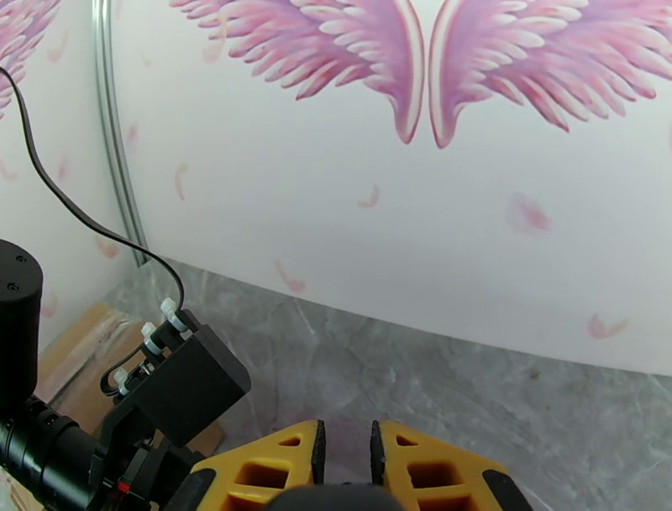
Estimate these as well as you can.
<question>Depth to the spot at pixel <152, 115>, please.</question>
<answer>The camera is 0.523 m from the spot at pixel <152, 115>.</answer>
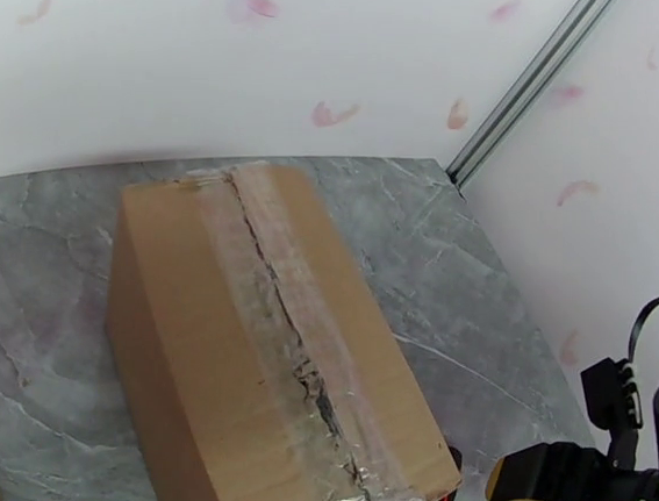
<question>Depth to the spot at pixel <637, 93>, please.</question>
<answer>The camera is 0.556 m from the spot at pixel <637, 93>.</answer>
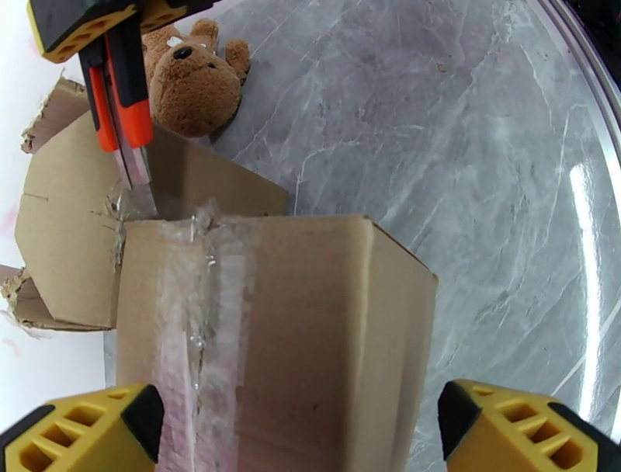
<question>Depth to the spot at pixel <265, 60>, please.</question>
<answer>The camera is 0.372 m from the spot at pixel <265, 60>.</answer>
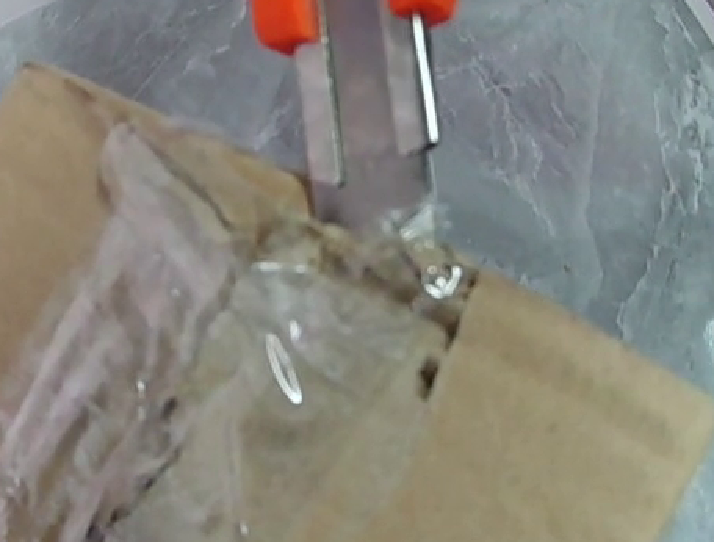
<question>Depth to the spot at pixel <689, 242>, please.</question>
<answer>The camera is 0.250 m from the spot at pixel <689, 242>.</answer>
